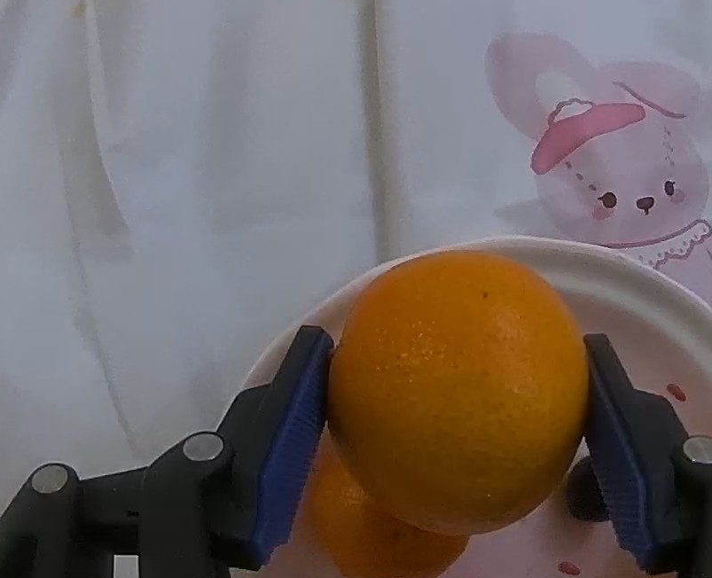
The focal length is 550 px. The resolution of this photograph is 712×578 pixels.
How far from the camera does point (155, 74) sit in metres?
0.18

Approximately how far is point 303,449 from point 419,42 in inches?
6.00

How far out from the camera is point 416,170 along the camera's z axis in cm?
17.8

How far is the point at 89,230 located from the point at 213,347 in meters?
0.06

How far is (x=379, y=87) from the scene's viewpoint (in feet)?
0.59

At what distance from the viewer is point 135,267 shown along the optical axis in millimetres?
167

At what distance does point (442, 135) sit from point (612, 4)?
0.362 feet

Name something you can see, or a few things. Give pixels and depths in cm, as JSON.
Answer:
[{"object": "large round orange", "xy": [457, 391], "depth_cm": 9.0}]

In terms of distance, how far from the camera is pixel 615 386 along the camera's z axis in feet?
0.30

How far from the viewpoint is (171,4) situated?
0.19m

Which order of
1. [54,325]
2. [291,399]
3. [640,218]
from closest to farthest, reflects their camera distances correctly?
[291,399], [54,325], [640,218]

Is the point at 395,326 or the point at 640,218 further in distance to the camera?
the point at 640,218

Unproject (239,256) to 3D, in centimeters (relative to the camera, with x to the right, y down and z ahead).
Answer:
(-3.7, -1.0, 17.3)

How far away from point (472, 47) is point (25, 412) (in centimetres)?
21.1

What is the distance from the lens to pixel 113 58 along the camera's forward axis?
0.592 feet

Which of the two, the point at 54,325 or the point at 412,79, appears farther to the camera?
the point at 412,79

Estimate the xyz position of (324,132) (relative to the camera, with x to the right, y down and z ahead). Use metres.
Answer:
(-0.012, -0.053, 0.182)

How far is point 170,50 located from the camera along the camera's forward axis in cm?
18.4
